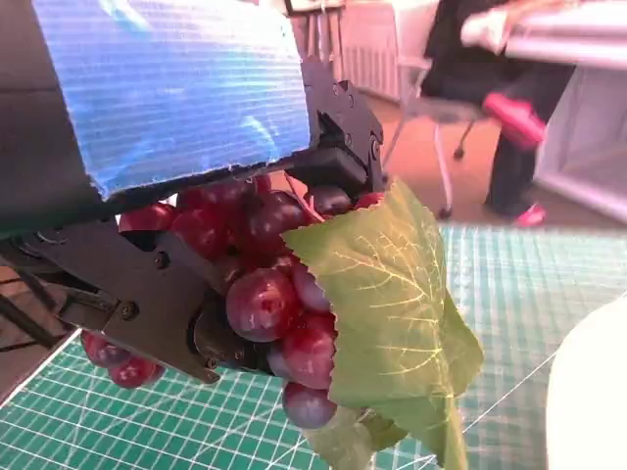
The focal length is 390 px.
If I'm looking through this camera, how far away is the spot at pixel (83,371)? A rough figure will do.
I'd estimate 0.25m.
What's the distance to the spot at pixel (90,416) from the camera position? A rough figure will do.
The camera is 0.22m from the spot at pixel (90,416).
How far off is the spot at pixel (550,333) from whoever took this picture? A rough figure will do.
0.24m, roughly.
which is deeper the spot at pixel (128,397) or the spot at pixel (480,206)
Probably the spot at pixel (480,206).
I'm trying to tell which is farther from the camera, the spot at pixel (606,145) or the spot at pixel (136,394).
That's the spot at pixel (606,145).
What distance separates the spot at pixel (128,397) from the spot at pixel (550,333)? A rough figure will do.
Around 0.27m, point to point.
